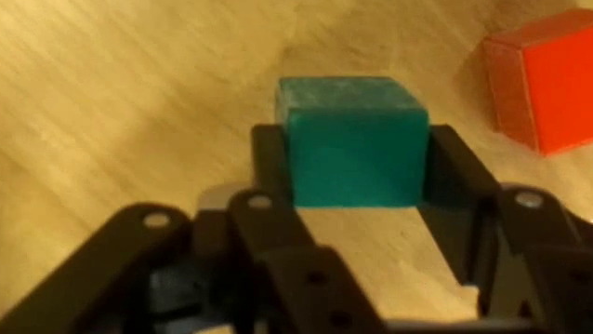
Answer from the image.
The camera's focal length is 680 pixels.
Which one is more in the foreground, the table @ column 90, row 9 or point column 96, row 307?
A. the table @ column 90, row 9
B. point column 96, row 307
B
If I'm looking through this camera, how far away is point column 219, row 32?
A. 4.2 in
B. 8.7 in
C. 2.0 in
B
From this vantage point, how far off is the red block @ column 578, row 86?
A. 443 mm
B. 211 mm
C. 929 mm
B
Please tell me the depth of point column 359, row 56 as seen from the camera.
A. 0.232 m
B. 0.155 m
A
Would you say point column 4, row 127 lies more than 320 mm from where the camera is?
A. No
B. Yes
A
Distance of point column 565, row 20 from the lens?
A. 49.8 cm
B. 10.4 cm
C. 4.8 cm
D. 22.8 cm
D
